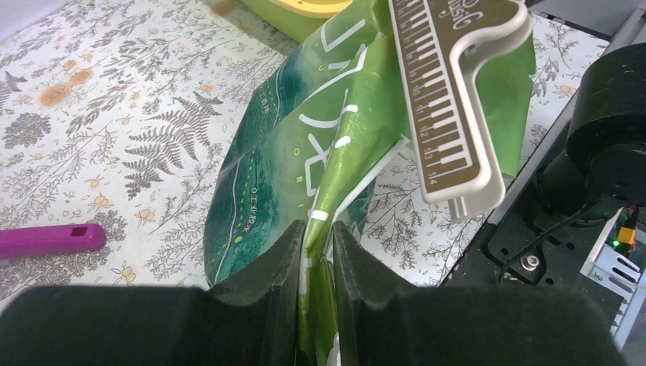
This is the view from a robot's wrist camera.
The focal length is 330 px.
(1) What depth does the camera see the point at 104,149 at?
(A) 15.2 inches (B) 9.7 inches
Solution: A
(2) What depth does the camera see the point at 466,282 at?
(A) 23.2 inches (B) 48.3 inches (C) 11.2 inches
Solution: C
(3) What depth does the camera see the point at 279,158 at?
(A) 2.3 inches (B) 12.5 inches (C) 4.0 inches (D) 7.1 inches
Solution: D
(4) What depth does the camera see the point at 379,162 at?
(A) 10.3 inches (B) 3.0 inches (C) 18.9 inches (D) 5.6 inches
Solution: D
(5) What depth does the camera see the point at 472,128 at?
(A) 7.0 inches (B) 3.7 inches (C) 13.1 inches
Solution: B
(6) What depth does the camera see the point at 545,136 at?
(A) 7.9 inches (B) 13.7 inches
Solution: B
